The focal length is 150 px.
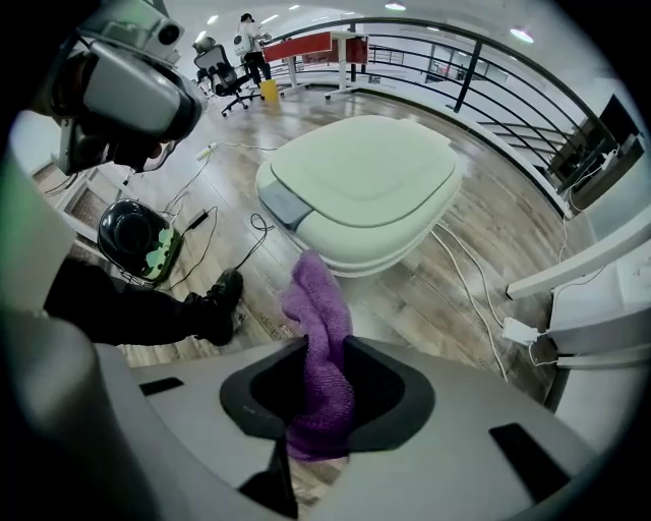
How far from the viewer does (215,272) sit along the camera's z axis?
0.567 metres

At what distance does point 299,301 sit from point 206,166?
1464 millimetres

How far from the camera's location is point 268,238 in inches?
23.85

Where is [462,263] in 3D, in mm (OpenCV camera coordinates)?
(528, 5, 502)

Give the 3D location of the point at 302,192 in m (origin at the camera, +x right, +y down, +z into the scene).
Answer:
(-0.024, -0.064, 0.135)

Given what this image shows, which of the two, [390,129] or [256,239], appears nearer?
[390,129]

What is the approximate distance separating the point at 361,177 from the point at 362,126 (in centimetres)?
13.1

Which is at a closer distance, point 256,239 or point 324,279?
point 324,279

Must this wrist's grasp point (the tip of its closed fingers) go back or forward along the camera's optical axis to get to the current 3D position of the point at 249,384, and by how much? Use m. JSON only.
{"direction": "back", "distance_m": 0.058}

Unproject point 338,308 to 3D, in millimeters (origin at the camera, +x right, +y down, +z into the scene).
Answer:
(7, 33, 107)

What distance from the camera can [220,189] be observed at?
76.9cm

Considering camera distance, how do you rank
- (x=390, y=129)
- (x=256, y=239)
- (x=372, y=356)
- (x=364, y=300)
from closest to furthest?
(x=372, y=356) < (x=390, y=129) < (x=364, y=300) < (x=256, y=239)

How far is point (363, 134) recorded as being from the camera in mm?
171

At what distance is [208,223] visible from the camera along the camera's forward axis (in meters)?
0.677

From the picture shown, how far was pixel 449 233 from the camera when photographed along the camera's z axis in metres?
0.553

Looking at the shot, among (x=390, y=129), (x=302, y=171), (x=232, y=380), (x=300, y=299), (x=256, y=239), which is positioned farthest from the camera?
(x=256, y=239)

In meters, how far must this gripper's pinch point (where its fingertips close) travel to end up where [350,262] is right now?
0.062

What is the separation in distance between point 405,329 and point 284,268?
0.462 m

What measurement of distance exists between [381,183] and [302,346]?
5.82 inches

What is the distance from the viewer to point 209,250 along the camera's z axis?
0.610 meters

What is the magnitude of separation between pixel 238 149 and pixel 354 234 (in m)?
1.396

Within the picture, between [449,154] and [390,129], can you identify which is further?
[390,129]

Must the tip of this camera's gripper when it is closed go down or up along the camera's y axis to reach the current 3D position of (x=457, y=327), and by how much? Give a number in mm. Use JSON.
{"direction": "down", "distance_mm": 173}

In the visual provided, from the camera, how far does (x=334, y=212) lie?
0.406ft

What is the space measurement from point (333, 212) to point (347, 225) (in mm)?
17

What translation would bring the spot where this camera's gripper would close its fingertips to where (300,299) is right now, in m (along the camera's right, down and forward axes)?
(-0.015, -0.023, 0.012)

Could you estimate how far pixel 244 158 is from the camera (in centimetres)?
87.3
